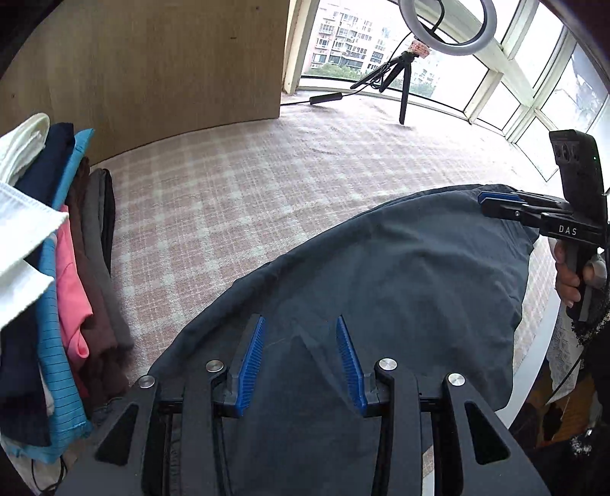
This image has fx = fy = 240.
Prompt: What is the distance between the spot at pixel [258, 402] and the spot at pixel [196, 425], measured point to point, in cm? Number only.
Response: 11.4

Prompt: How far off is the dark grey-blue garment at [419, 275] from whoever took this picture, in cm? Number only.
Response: 24.3

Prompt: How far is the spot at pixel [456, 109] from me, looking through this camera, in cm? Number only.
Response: 71.7

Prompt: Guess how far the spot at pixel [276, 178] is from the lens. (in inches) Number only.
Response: 10.7

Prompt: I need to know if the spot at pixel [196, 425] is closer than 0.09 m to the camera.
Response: yep

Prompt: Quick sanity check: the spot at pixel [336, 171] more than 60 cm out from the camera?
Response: nope

